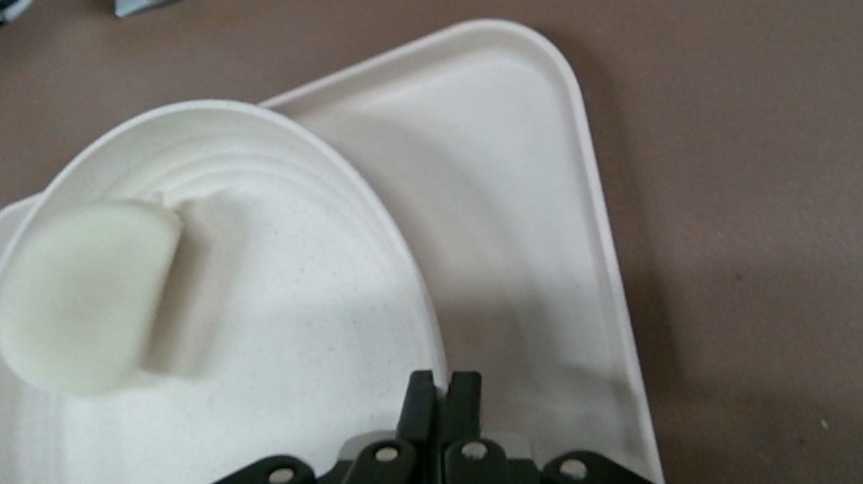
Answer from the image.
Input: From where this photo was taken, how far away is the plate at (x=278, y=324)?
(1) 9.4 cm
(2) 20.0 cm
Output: (2)
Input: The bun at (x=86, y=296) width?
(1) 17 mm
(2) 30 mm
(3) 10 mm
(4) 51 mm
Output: (4)
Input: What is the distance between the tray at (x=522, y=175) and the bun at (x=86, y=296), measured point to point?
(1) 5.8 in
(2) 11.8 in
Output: (1)
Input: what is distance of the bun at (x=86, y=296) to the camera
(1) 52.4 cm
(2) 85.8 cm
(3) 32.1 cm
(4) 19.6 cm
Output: (4)
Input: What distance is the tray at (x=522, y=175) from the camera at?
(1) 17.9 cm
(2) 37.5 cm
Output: (1)
